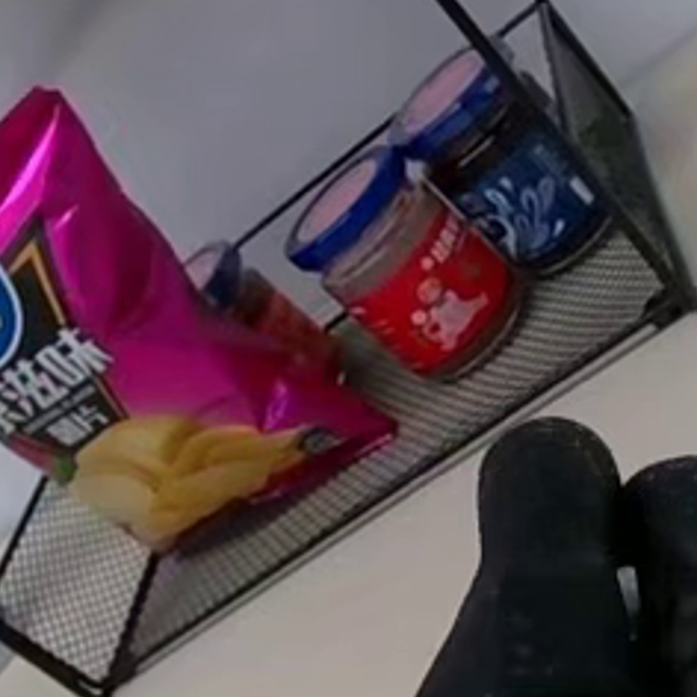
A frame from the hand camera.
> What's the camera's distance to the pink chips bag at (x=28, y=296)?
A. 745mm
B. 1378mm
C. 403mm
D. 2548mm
C
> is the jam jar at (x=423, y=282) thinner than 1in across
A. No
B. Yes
A
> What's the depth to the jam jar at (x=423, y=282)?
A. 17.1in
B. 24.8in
A
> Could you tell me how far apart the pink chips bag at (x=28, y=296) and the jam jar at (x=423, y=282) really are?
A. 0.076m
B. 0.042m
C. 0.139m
C
